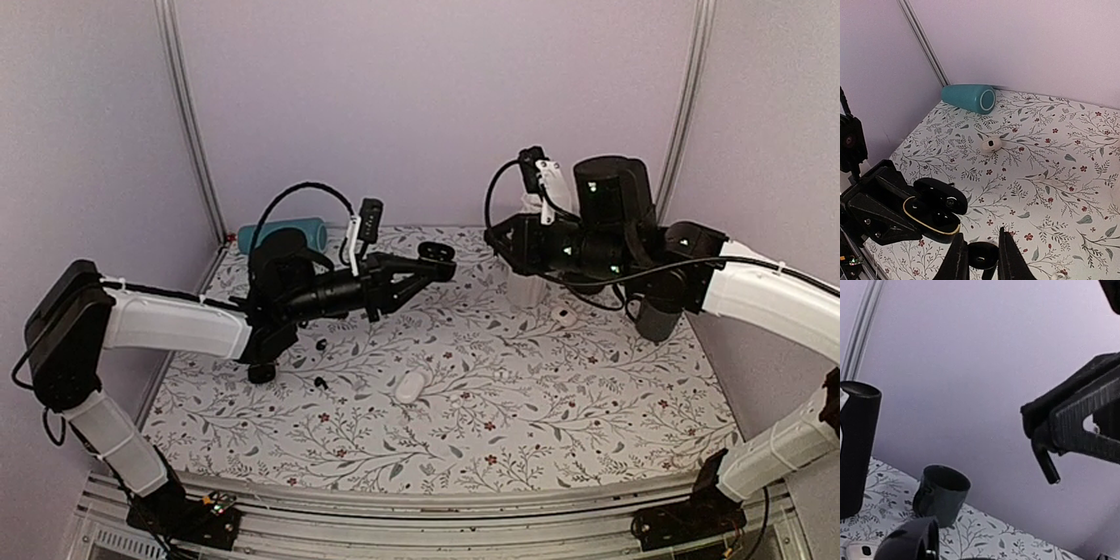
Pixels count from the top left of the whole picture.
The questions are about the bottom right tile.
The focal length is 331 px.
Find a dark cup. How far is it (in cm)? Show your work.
Location: (939, 495)
Opposite edges: (918, 487), (962, 504)
Span in the image = √((962 − 918)² + (504 − 487)²) = 47 px
Real span ≈ 8.5 cm
Distance = focal length × real span / span in the image = 331 × 8.5 / 47 = 59.9 cm
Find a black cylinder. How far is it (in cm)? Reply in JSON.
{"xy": [853, 446], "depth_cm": 46.4}
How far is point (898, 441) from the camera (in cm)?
78.1
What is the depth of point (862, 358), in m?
0.749
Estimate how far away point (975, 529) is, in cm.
64.2
